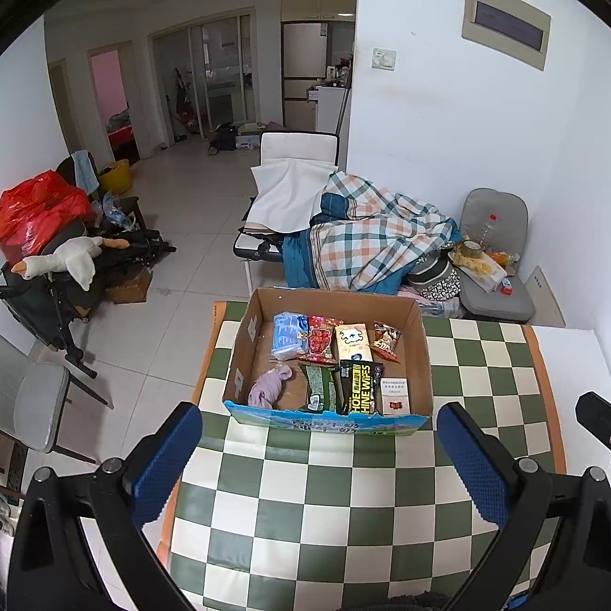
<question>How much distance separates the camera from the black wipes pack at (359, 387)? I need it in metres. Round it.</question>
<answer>0.51</answer>
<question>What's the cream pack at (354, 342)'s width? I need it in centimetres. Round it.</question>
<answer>6</answer>
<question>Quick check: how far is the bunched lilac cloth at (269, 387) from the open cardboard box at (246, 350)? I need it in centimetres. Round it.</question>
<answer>9</answer>
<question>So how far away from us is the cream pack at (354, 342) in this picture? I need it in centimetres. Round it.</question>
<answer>55</answer>
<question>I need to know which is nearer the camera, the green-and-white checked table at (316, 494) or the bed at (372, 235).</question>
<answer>green-and-white checked table</answer>
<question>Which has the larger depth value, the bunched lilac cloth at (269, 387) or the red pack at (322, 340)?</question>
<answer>red pack</answer>
